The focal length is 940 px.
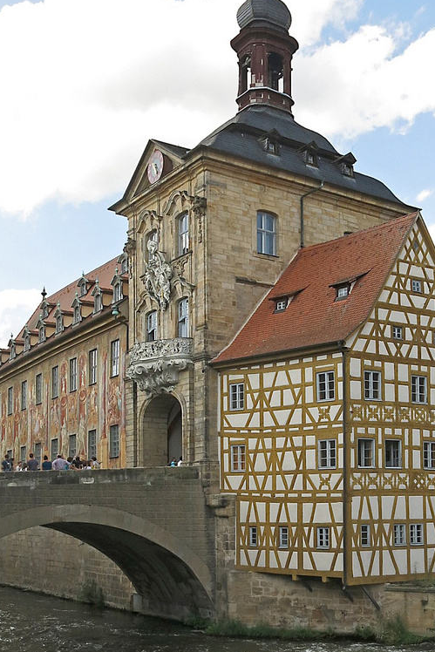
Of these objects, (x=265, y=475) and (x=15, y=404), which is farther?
(x=15, y=404)

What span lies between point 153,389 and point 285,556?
299 inches

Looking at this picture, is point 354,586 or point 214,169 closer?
point 354,586

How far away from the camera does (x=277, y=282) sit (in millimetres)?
30406

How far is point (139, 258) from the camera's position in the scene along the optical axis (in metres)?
33.3

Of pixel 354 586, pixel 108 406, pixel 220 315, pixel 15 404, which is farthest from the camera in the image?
pixel 15 404

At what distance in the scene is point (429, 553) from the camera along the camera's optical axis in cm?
2580

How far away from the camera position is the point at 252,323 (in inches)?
1148

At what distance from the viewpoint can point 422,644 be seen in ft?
77.2

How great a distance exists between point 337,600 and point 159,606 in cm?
760

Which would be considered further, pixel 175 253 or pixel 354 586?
pixel 175 253

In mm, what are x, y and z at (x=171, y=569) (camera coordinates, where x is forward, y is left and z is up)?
(28242, 1386, -7324)

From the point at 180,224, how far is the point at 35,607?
48.7 feet

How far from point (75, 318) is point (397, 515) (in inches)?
818

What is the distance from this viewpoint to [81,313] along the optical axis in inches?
1620

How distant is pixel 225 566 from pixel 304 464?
4.19m

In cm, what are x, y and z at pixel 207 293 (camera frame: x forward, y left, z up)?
(2892, 29, 101)

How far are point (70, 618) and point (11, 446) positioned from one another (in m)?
20.0

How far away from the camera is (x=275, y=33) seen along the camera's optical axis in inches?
1417

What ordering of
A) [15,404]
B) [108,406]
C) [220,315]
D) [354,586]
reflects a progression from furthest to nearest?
[15,404] → [108,406] → [220,315] → [354,586]

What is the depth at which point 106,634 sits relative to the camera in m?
27.4

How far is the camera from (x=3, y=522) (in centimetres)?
2310

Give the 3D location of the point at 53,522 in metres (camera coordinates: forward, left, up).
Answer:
(24.60, 4.27, -5.13)
